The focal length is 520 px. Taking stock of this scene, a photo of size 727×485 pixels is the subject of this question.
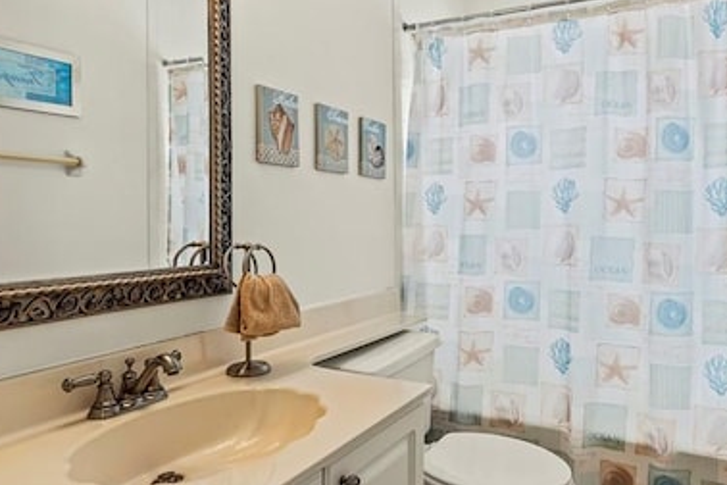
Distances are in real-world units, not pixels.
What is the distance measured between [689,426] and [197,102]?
1.89 m

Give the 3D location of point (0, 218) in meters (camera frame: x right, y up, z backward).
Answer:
(-0.65, 0.05, -1.05)

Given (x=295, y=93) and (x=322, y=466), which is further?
(x=295, y=93)

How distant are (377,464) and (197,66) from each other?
1.07 meters

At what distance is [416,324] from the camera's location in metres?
2.02

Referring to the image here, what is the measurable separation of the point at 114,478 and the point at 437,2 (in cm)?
233

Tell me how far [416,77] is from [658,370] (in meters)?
1.50

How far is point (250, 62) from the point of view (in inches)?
60.4

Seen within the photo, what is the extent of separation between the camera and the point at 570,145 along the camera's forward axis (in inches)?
73.2

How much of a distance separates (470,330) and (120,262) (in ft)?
4.38

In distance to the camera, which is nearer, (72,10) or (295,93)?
(72,10)

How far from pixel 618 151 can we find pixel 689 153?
236 mm

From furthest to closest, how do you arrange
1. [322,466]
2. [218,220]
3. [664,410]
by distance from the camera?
[664,410] > [218,220] > [322,466]

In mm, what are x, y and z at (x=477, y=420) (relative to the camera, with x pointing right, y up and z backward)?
(481, -723, -2104)

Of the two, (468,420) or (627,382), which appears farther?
(468,420)

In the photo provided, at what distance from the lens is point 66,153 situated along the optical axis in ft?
3.81

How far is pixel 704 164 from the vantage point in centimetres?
163

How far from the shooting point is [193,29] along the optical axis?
1385 millimetres

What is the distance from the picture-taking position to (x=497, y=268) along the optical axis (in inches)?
80.0

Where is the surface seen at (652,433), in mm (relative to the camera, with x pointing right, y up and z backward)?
(1049, -689, -1771)

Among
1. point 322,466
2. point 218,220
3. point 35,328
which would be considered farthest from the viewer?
point 218,220

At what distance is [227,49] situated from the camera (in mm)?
1442

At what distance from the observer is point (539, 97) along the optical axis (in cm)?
192
